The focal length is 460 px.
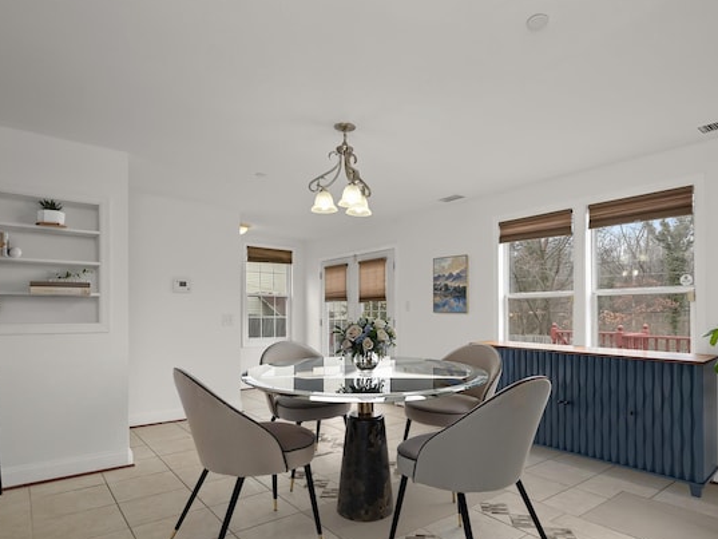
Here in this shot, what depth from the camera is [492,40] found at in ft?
7.11

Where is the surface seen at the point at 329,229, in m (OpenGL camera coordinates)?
(-0.43, 0.59, -6.96)

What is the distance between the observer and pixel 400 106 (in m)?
2.86

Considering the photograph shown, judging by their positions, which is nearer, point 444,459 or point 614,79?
point 444,459

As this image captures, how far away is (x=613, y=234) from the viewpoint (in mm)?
3991

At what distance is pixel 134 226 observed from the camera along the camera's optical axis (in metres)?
4.99

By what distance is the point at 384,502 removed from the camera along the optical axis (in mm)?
2651

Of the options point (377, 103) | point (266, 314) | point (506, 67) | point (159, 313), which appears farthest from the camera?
point (266, 314)

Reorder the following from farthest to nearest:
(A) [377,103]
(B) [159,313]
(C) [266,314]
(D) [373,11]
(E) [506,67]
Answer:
(C) [266,314] > (B) [159,313] > (A) [377,103] > (E) [506,67] > (D) [373,11]

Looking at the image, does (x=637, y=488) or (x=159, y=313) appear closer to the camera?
(x=637, y=488)

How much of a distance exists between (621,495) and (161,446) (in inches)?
146

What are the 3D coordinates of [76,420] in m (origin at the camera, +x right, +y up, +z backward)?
(-2.09, -1.13, -3.49)

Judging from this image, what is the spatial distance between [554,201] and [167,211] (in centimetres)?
405

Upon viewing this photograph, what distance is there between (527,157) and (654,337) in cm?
181

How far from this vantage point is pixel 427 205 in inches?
214

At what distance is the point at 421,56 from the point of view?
231 centimetres

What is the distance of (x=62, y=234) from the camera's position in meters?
3.63

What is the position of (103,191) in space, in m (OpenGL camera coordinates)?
(-1.97, 0.60, -3.67)

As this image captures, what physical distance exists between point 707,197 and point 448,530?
298 cm

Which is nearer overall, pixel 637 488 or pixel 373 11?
pixel 373 11

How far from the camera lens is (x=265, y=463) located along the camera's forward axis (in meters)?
2.15

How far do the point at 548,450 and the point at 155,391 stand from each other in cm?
399

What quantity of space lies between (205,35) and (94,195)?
203cm
